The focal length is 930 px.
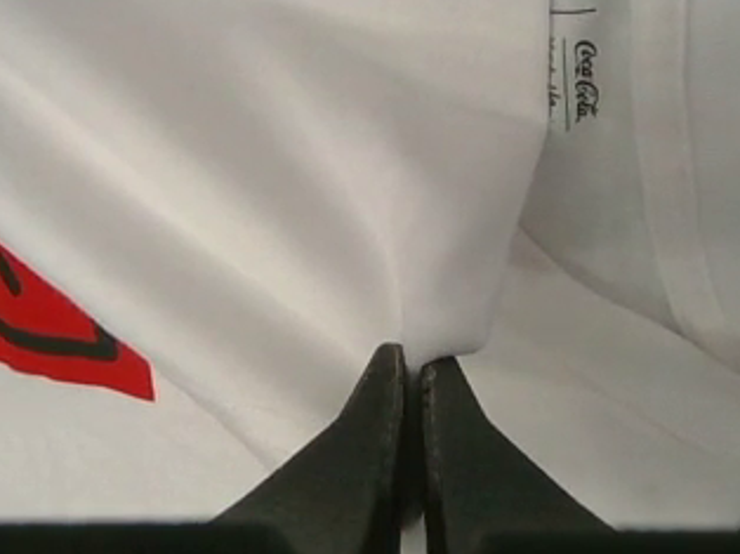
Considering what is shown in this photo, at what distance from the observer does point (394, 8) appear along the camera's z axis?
18.5 centimetres

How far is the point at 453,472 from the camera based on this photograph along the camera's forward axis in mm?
92

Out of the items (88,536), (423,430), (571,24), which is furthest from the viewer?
(571,24)

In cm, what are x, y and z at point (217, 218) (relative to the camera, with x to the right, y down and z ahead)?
(-3.6, -1.4, 22.3)

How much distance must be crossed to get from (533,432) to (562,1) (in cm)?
10.0

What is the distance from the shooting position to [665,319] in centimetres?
19.1

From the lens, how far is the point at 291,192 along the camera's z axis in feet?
0.69

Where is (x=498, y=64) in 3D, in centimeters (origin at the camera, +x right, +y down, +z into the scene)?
(2.6, -4.2, 18.1)

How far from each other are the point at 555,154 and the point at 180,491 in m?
0.17

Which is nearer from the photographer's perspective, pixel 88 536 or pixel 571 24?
pixel 88 536

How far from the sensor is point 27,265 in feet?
0.83

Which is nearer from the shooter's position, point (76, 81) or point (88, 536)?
point (88, 536)

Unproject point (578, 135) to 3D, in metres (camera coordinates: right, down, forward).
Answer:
(0.042, -0.028, 0.183)

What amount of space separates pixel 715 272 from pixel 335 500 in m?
0.12

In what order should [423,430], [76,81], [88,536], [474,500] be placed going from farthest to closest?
[76,81] → [423,430] → [474,500] → [88,536]

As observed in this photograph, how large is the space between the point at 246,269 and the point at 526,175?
7.4cm

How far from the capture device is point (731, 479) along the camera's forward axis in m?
0.20

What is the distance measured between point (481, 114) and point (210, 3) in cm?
6.5

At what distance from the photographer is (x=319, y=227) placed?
21.1 centimetres

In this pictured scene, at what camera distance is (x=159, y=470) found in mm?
292

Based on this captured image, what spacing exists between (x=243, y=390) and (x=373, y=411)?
0.13m

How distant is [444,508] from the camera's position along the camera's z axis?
8.3 centimetres

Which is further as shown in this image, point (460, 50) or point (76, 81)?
point (76, 81)
